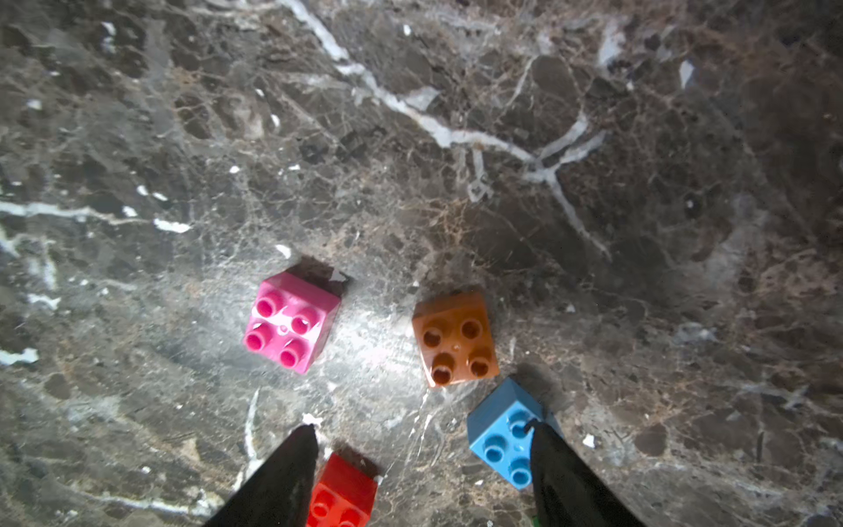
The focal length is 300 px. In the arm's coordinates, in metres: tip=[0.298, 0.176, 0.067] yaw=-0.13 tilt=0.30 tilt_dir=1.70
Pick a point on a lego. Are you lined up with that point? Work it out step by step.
Lego: pixel (294, 310)
Going straight down, the gripper lands at: (425, 382)
Offset right in the image ≈ -0.059 m
Offset up in the image ≈ 0.028 m
Image right, in the arm's axes = (cos(yaw), sin(yaw)) = (cos(-0.13), sin(-0.13)) = (0.992, -0.130)
Image up, in the arm's axes = (-sin(yaw), cos(yaw)) = (0.130, 0.992)
Move = offset right × image right + offset up × image up = -0.059 × (0.992, -0.130) + 0.028 × (0.130, 0.992) = (-0.055, 0.035) m
New position = tip + move = (0.298, 0.176) + (-0.055, 0.035) = (0.243, 0.211) m
Distance to move = √((-0.055)² + 0.035²) = 0.065 m
Lined up (within 0.02 m)? 0.065 ≥ 0.02, so no
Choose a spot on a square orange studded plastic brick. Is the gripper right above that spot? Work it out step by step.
Square orange studded plastic brick: pixel (449, 319)
Going straight down, the gripper lands at: (425, 382)
Offset right in the image ≈ 0.010 m
Offset up in the image ≈ 0.025 m
Image right, in the arm's axes = (cos(yaw), sin(yaw)) = (cos(-0.13), sin(-0.13)) = (0.992, -0.130)
Image up, in the arm's axes = (-sin(yaw), cos(yaw)) = (0.130, 0.992)
Move = offset right × image right + offset up × image up = 0.010 × (0.992, -0.130) + 0.025 × (0.130, 0.992) = (0.013, 0.024) m
New position = tip + move = (0.298, 0.176) + (0.013, 0.024) = (0.311, 0.200) m
Distance to move = √(0.013² + 0.024²) = 0.027 m
Lined up (within 0.02 m)? 0.027 ≥ 0.02, so no
